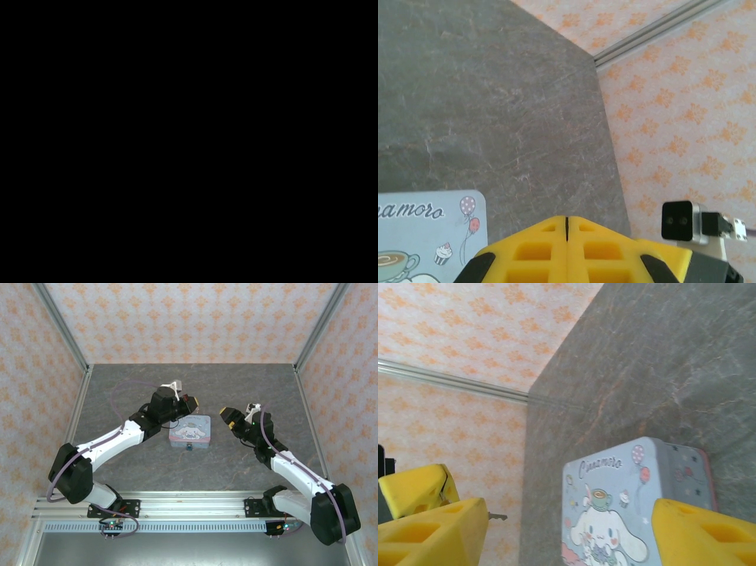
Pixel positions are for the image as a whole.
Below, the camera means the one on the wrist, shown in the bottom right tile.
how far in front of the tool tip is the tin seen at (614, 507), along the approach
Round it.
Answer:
About 10 cm.
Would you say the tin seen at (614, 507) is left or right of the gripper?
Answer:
Right.
